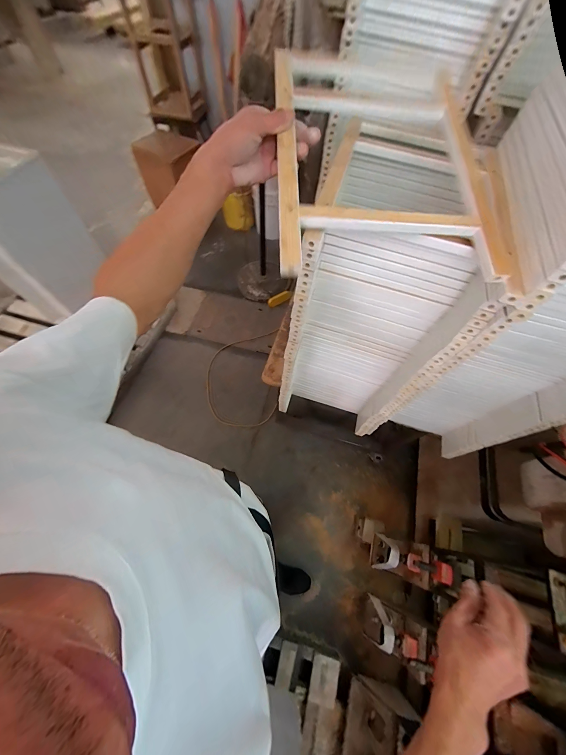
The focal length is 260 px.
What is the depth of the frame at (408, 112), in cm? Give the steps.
Edges: (280, 270), (518, 270)
Actual size ~ 33.0 cm
Apparent size = 518 - 280 = 238 px
Distance from the camera = focal length * actual size / apparent size = 260 * 33.0 / 238 = 36.1 cm
